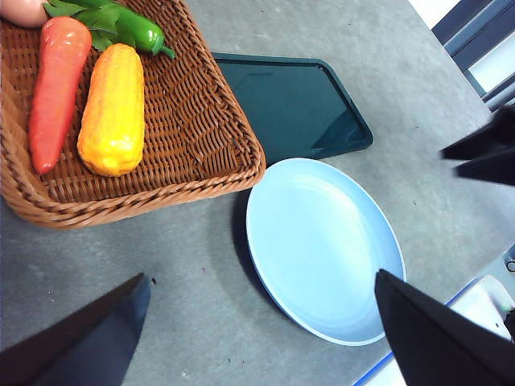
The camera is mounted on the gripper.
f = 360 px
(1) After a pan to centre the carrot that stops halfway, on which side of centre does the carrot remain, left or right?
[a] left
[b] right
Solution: [a]
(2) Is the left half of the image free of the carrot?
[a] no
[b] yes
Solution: [a]
